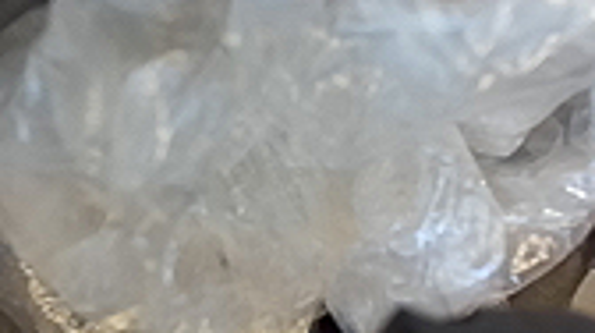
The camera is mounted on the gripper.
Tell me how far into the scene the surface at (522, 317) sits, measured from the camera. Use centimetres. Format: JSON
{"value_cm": 7.7}
